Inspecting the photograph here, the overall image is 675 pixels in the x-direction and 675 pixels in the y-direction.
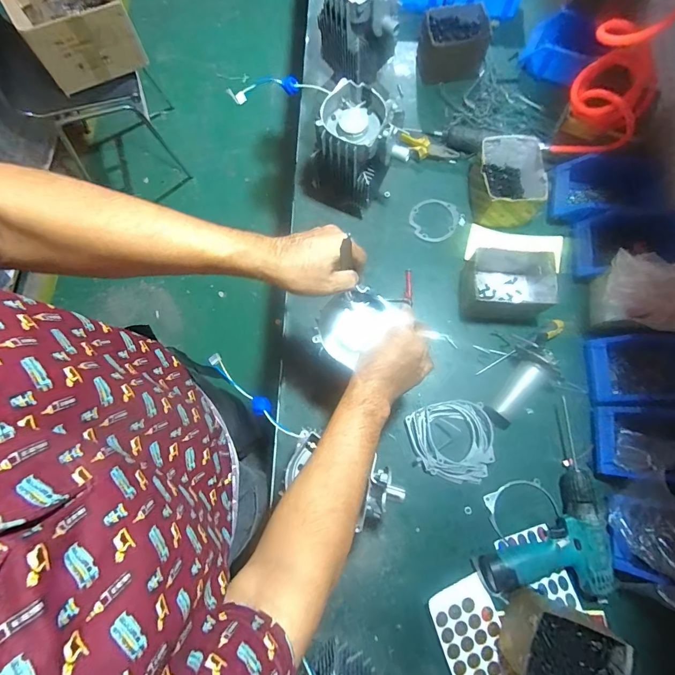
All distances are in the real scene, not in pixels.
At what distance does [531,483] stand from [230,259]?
0.630 meters

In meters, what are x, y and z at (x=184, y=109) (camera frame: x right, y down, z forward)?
(-0.718, -1.067, 1.783)

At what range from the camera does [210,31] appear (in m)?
1.940

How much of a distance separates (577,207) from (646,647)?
75.6 cm

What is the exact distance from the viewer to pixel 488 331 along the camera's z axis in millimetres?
745

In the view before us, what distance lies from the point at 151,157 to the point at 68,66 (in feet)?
1.938

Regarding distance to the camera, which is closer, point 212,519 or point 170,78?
point 212,519

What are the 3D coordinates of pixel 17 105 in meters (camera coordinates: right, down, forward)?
(-1.052, -0.762, 1.253)

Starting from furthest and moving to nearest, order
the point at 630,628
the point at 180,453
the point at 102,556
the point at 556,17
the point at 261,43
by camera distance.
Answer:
1. the point at 261,43
2. the point at 556,17
3. the point at 630,628
4. the point at 180,453
5. the point at 102,556

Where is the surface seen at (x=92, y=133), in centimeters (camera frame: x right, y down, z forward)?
(-111.8, -93.2, 174.2)

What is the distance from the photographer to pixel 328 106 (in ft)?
2.211

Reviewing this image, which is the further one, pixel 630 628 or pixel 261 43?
pixel 261 43

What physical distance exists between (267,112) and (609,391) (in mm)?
1745

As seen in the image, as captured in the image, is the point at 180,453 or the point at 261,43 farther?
the point at 261,43

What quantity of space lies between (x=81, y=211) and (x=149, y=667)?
31.7cm

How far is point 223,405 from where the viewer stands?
40.74 inches

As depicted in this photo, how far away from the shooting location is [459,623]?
620 mm

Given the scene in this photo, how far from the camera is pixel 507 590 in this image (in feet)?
2.048

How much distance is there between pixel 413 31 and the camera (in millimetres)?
967

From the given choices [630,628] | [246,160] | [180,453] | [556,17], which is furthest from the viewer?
[246,160]

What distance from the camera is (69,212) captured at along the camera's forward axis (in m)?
0.308

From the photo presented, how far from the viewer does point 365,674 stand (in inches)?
21.65

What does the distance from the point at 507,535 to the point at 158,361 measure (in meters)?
0.629
